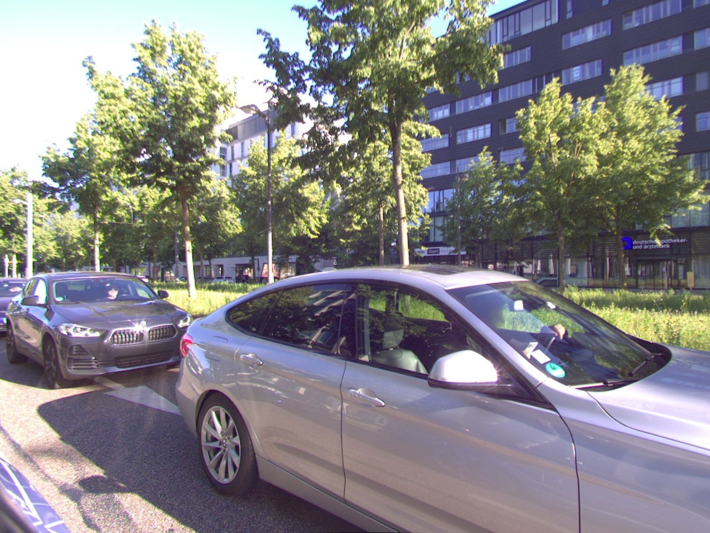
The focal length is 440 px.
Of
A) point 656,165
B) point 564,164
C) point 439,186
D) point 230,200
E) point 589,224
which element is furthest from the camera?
point 439,186

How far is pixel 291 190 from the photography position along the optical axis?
97.7 ft

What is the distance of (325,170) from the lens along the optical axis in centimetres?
1196

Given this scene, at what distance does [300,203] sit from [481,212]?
506 inches

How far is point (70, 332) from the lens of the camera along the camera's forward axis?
18.8 feet

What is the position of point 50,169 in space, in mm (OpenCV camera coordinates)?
(-15101, -4661, 22458)

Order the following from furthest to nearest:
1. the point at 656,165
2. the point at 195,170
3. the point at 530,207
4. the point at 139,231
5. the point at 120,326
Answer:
the point at 139,231
the point at 656,165
the point at 530,207
the point at 195,170
the point at 120,326

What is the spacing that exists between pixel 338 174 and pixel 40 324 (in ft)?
24.7

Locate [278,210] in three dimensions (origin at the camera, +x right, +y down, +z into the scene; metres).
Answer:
(-5.24, -3.75, 30.60)

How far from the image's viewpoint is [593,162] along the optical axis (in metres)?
18.5

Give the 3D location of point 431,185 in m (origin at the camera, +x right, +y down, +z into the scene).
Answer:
(9.12, -9.30, 51.94)

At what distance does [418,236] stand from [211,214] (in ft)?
58.7

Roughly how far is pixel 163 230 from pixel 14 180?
11.9 metres

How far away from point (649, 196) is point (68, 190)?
3095 centimetres

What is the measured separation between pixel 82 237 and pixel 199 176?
50412 mm

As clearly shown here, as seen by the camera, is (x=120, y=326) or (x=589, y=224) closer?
(x=120, y=326)

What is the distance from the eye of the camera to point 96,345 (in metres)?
5.59

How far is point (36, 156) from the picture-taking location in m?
21.7

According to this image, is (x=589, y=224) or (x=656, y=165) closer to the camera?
(x=656, y=165)

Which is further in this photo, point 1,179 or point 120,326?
point 1,179

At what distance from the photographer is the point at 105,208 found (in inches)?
891

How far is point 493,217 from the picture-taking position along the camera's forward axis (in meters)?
33.1

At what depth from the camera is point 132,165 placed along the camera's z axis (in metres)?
16.5
